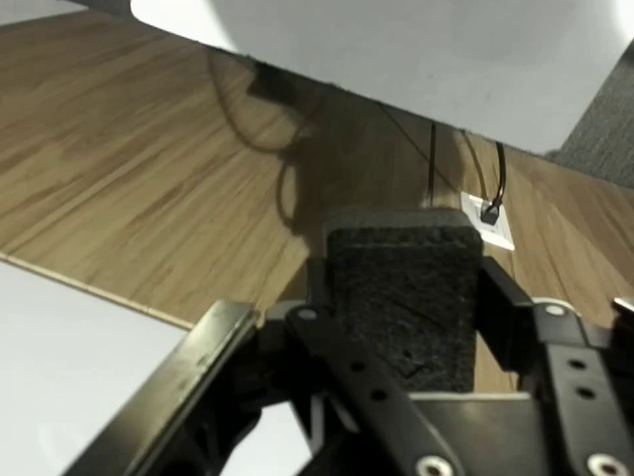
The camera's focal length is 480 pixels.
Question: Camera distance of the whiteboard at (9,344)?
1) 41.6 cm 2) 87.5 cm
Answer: 1

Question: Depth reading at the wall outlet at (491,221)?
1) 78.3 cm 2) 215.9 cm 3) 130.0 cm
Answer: 1

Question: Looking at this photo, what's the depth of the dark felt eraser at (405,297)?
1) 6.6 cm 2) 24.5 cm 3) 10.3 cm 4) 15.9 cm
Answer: 4

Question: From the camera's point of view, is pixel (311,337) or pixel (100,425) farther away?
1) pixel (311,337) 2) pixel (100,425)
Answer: 2

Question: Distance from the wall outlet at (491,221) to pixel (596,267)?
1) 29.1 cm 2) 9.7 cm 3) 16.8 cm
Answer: 3

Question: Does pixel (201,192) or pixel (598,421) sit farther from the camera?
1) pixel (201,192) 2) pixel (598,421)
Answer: 1

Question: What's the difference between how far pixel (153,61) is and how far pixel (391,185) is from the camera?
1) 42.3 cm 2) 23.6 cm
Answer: 2

